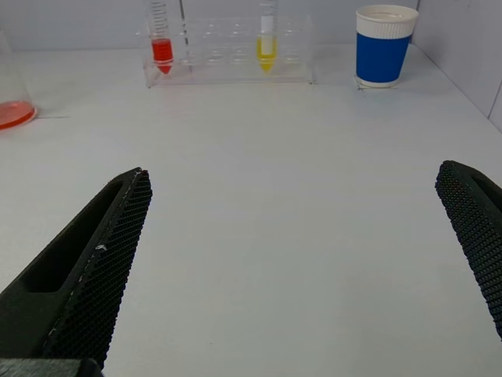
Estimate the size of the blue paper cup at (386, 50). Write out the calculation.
True size ≈ 10.8 cm
Edges: (386, 87), (387, 5)
Size in pixels = sqrt((387 - 386)^2 + (87 - 5)^2) = 82 px
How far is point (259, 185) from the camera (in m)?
0.355
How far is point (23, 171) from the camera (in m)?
0.381
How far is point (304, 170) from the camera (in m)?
0.370
